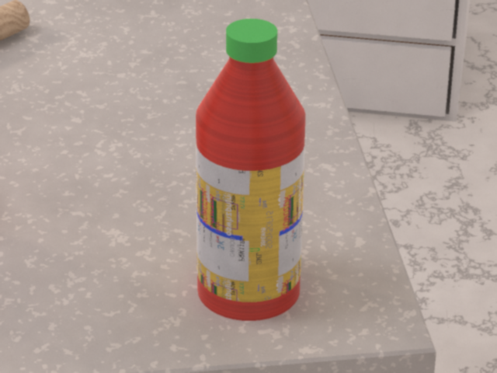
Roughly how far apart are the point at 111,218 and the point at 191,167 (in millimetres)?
84

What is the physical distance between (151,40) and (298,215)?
0.37 meters

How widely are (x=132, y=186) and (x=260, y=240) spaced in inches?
7.27

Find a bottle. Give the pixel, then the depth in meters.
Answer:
(249, 181), 0.965 meters

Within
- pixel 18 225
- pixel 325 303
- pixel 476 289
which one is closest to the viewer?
pixel 325 303

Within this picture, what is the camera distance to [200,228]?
3.305ft

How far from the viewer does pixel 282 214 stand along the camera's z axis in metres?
0.99

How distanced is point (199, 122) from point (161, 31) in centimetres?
38.6

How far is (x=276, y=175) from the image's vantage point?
3.173ft

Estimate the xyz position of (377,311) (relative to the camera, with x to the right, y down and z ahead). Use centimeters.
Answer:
(8.2, 7.9, 103.2)

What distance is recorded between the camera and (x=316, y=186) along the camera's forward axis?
115.0 cm

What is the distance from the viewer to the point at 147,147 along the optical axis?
119.2cm

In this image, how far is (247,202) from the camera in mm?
973

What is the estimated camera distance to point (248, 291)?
1.01 m

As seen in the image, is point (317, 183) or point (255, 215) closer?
point (255, 215)

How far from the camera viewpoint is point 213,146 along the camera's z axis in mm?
961

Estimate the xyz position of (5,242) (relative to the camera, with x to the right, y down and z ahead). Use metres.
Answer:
(-0.162, 0.038, 1.090)

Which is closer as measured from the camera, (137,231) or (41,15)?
(137,231)
